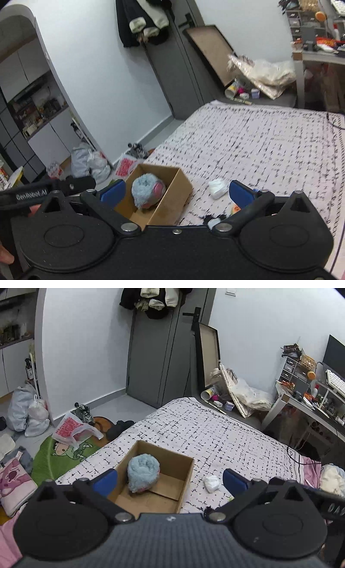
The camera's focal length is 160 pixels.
Depth to the crumpled white wad at (212,483), please. (in centimetres)
40.8 centimetres.
Depth to the fluffy blue plush at (143,474), please. (in centimetres)
35.1 centimetres.
Depth to the bed at (226,438), please. (in centimetres)
61.7 centimetres.
Depth to the point at (164,372), please. (in centimetres)
142.6 centimetres.
Depth to the point at (271,328), please. (in centimetres)
76.3 centimetres.
Depth to the point at (263,486), please. (in centimetres)
8.1 centimetres.
need distance the fluffy blue plush at (143,474) to the bed at (226,438)
(in centimetres)
39.6 centimetres.
